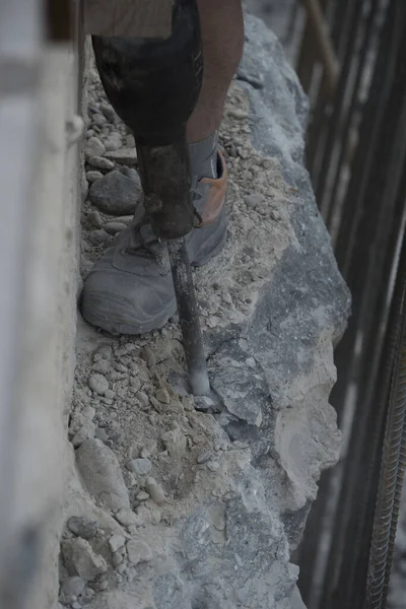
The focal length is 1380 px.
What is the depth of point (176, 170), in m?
1.59
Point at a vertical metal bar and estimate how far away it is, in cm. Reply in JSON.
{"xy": [188, 317], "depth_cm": 173.5}
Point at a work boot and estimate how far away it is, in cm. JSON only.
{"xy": [148, 266], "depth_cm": 179.2}
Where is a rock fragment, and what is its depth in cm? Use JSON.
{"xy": [103, 474], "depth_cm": 160.2}
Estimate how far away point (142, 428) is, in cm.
169.2
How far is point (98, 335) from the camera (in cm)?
177.7
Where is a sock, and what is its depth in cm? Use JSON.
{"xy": [204, 156], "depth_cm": 182.2}
